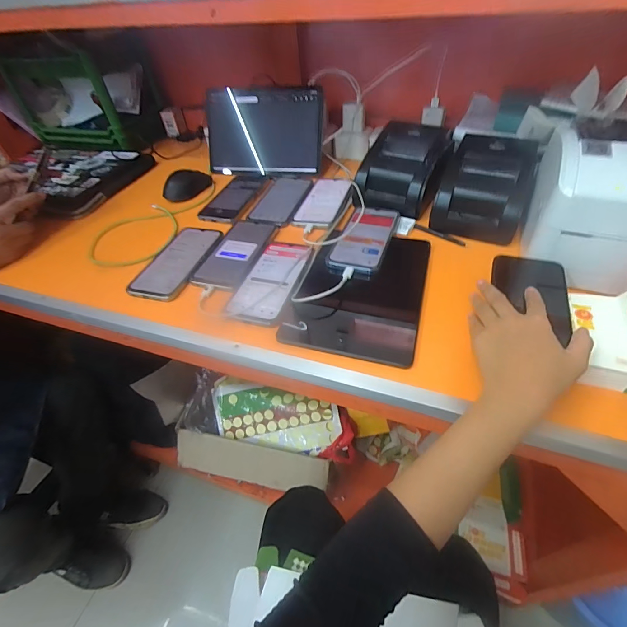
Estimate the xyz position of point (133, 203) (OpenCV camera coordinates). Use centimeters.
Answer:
(-39.8, -24.2, 76.7)

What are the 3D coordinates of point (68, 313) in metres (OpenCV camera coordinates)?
(-0.346, 0.000, 0.491)

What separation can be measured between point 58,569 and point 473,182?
1300mm

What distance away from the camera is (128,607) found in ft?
3.021

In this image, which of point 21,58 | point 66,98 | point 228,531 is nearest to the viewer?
point 21,58

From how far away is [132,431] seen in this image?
98.1cm

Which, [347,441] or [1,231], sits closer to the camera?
[1,231]

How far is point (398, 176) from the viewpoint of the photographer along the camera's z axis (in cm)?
58.5

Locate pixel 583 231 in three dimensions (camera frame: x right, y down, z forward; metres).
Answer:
(0.314, -0.095, 0.404)

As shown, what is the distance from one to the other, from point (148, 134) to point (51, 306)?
0.606m

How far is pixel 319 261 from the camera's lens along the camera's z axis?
53.0cm

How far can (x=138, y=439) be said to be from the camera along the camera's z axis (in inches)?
39.86

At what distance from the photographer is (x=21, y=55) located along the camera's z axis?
30.46 inches

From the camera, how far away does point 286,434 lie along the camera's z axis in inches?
33.90

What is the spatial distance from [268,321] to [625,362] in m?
0.383

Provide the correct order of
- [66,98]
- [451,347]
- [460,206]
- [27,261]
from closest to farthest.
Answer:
[451,347] → [460,206] → [27,261] → [66,98]

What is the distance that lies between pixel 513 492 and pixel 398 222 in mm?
757

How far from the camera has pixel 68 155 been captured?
32.66 inches

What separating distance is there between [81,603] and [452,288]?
3.864ft

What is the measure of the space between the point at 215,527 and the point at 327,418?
1.759 feet

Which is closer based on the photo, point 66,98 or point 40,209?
point 40,209

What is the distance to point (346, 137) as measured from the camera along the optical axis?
29.92 inches

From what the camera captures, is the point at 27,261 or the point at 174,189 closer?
the point at 27,261
